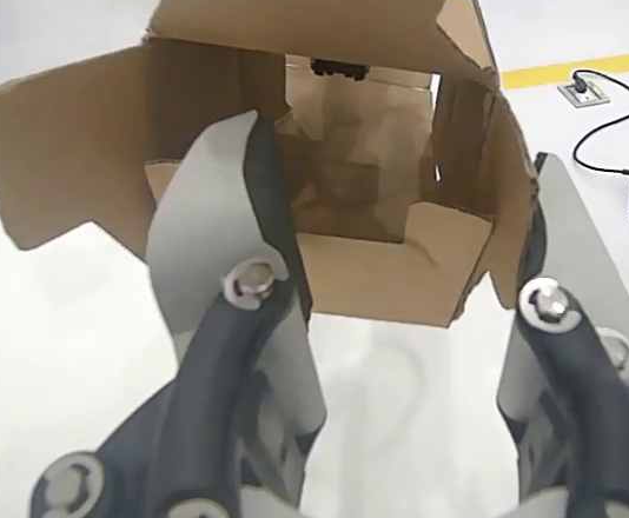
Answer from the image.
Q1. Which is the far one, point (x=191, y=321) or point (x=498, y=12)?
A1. Point (x=498, y=12) is more distant.

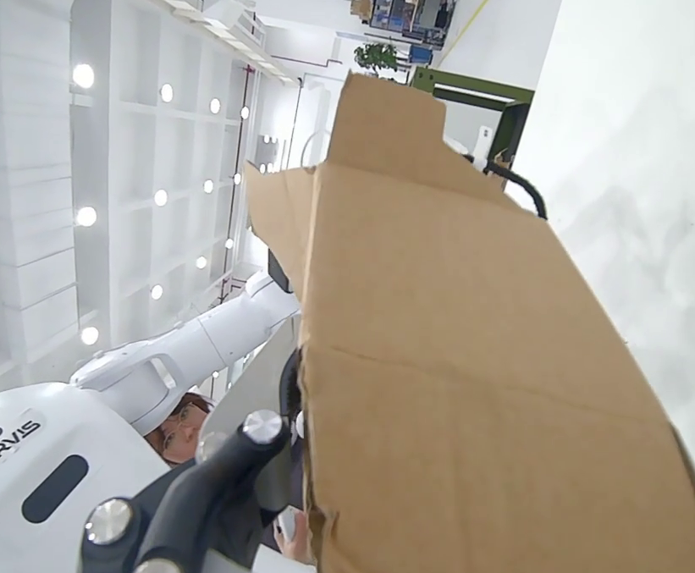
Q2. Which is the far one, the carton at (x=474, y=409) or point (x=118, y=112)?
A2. Point (x=118, y=112) is more distant.

